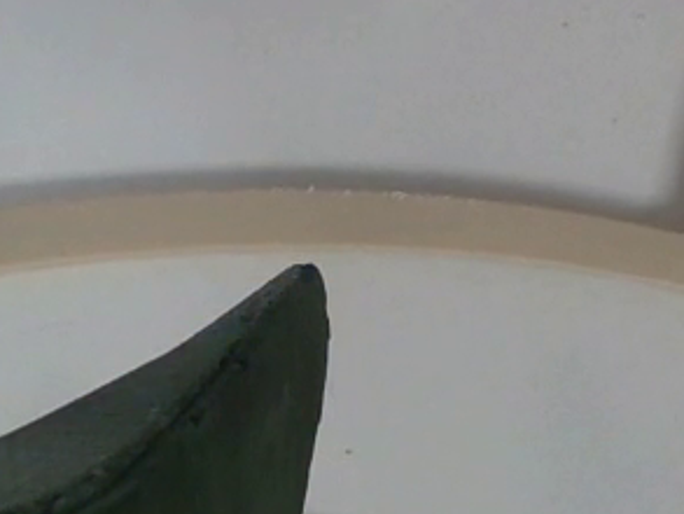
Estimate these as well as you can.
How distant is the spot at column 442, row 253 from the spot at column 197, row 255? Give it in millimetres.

63 millimetres

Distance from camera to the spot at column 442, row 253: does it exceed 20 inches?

No

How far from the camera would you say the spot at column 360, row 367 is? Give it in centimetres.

26.5 centimetres

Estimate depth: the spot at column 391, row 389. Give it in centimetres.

26.5 centimetres

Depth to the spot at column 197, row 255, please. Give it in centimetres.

26.5 centimetres

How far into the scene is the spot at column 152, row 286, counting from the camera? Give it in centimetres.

26.4 centimetres

